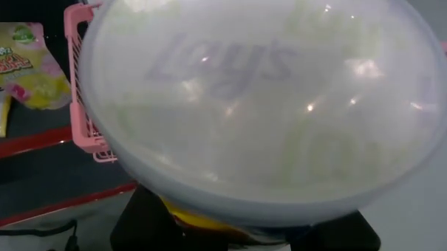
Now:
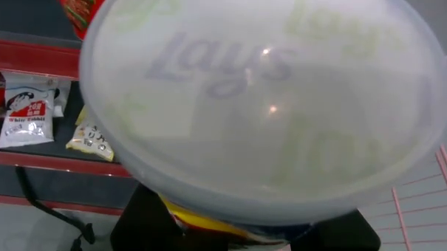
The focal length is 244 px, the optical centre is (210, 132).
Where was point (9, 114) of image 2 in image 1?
out of view
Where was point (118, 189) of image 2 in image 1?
[55, 184]
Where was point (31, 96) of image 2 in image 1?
out of view
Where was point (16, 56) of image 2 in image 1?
out of view
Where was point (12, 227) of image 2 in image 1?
out of view
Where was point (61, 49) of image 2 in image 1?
out of view
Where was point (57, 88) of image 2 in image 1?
out of view
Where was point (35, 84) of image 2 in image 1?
out of view
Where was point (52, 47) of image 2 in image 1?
out of view
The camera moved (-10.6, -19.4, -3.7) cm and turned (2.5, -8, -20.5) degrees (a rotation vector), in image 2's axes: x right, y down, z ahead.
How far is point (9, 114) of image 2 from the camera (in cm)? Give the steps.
Same point in image 1: out of view, so can't triangulate
Estimated depth ≈ 65.5 cm
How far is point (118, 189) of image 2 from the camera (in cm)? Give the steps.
Same point in image 1: (55, 184)
Lens distortion: small
With the camera's turn undone = (55, 184) rotated by (-2.5, 8, 20.5) degrees = (89, 143)
Shift in y = 143 - 189 = -46 px
Pixels from centre = 143 - 132 = 11 px
Depth = (focal length · move down - pixels from centre · move ahead) / shift = (244 · (-19.4) - 11 · (-3.7)) / (-46) = (-4733.6 - (-40.7)) / (-46) = -4692.9 / (-46) = 102.0 cm
